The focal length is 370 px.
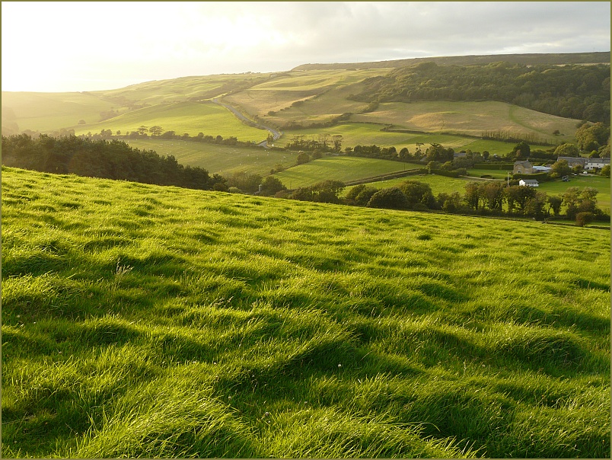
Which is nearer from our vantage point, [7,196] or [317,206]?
[7,196]

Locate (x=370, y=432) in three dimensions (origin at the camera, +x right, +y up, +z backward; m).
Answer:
(0.60, -1.87, -3.44)

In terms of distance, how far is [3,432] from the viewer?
10.5 ft

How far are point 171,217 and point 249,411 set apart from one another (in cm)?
868

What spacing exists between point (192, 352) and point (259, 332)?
3.04ft

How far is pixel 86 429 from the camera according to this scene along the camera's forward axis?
3.23 m

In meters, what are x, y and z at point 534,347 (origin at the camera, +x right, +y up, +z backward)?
(3.53, -1.81, -5.72)

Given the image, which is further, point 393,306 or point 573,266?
point 573,266

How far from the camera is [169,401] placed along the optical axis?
11.4 feet

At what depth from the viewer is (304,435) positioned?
130 inches

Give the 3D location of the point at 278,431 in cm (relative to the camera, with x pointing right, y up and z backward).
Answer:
(-25, -185, -340)

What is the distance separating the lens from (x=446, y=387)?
14.0 feet

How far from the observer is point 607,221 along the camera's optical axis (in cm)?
5475

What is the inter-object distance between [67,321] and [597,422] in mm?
6361

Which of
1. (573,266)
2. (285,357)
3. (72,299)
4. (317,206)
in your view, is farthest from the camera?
(317,206)

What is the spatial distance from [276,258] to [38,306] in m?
4.57

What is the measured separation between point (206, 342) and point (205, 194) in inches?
627

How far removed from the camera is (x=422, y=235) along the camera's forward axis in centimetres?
1398

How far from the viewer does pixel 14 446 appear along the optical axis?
10.1ft

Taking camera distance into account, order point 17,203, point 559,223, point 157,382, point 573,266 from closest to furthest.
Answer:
point 157,382
point 17,203
point 573,266
point 559,223

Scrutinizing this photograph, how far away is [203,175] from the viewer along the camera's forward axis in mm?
39000

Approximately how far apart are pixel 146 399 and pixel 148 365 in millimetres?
547

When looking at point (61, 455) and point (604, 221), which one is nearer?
point (61, 455)
